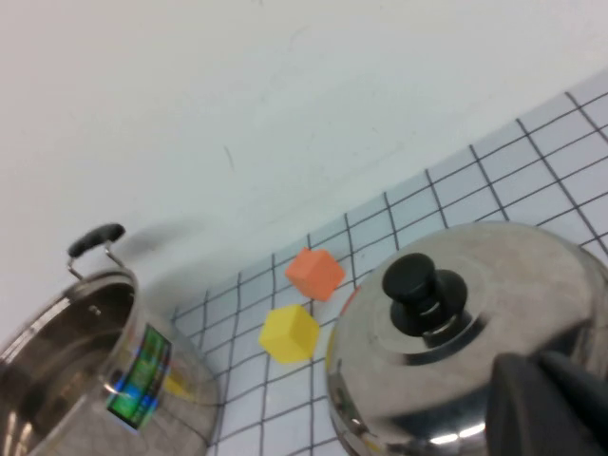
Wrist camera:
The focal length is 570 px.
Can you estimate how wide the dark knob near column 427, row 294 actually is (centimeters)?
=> The dark knob near column 427, row 294: about 6.1 centimeters.
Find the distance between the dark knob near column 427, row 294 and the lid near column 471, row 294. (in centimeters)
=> Just about 3.1 centimeters.
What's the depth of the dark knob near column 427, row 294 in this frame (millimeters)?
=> 372 millimeters, roughly.
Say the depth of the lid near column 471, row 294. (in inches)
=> About 14.9 inches.
